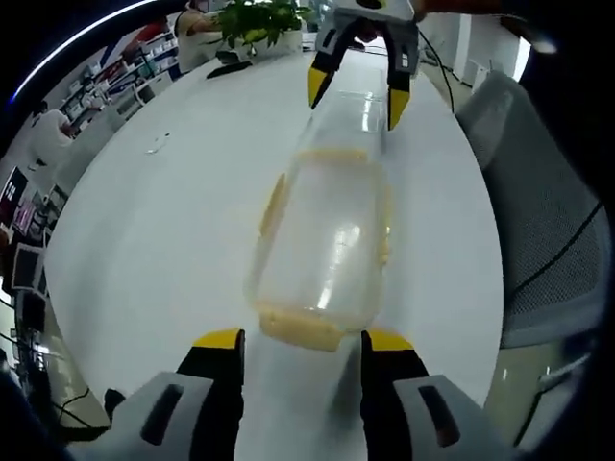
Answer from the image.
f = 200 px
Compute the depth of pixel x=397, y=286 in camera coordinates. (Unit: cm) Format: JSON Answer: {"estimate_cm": 15}
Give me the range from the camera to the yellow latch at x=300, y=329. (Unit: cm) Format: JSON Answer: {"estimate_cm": 15}
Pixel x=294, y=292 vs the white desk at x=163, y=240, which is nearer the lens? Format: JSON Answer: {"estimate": "pixel x=294, y=292"}
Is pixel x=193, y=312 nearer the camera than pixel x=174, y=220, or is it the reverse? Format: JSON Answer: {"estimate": "pixel x=193, y=312"}
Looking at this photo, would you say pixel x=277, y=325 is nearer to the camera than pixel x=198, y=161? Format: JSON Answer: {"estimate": true}
